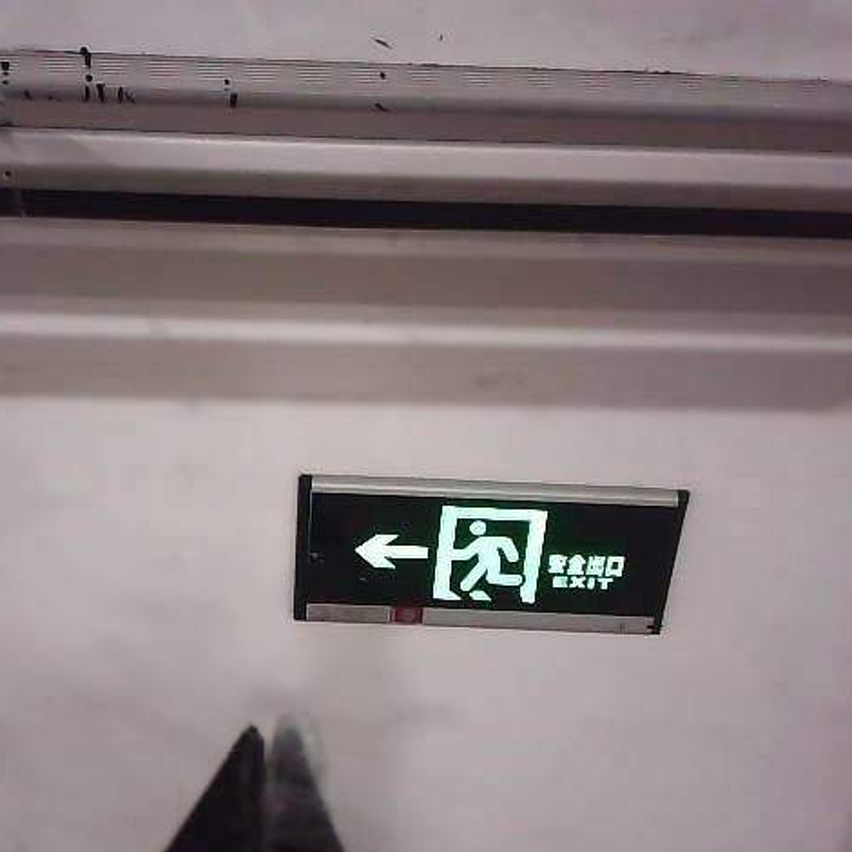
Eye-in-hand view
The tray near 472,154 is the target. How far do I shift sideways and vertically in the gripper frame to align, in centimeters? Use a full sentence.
In gripper coordinates, pointing the fingers straight at the tray near 472,154 calls for a shift of 6.6 centimeters right and 5.0 centimeters up.
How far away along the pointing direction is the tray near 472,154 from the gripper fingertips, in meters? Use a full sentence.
The gripper's remaining advance to be level with the tray near 472,154 is 0.266 meters.
